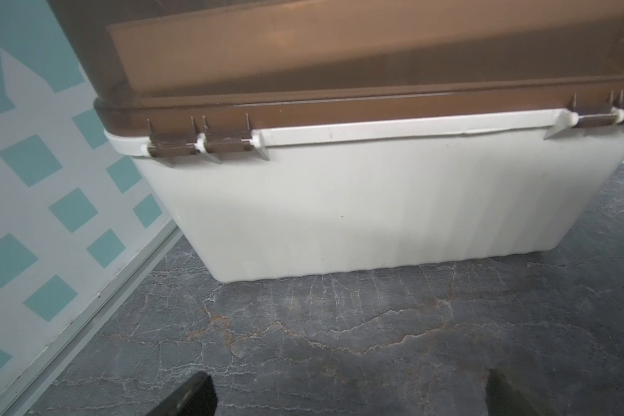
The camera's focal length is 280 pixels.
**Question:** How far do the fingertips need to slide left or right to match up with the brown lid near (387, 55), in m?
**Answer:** Right by 0.017 meters.

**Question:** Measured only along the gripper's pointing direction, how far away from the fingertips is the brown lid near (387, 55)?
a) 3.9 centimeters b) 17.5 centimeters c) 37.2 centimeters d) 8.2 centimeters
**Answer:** d)

